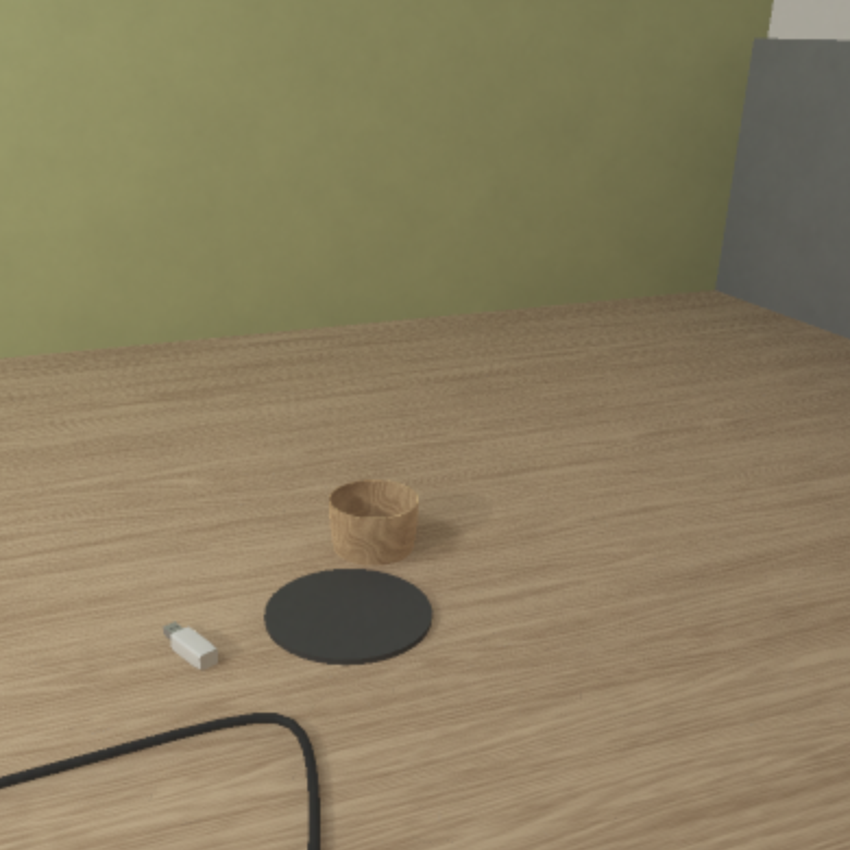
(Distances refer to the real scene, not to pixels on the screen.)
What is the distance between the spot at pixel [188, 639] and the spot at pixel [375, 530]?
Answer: 145 millimeters
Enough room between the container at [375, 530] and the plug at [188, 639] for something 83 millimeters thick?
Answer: yep
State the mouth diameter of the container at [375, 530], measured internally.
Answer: 58 millimeters
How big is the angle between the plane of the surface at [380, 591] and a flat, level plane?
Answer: 0°
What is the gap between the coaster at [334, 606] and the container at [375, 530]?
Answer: 11 millimeters
